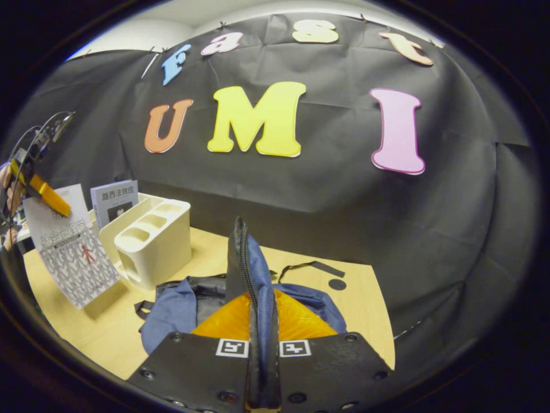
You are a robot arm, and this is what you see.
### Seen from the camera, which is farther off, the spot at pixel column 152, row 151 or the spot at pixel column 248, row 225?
spot at pixel column 152, row 151

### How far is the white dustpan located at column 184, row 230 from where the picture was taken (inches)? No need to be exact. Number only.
no white dustpan in this image

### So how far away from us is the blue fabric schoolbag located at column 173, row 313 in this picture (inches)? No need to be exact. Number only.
11

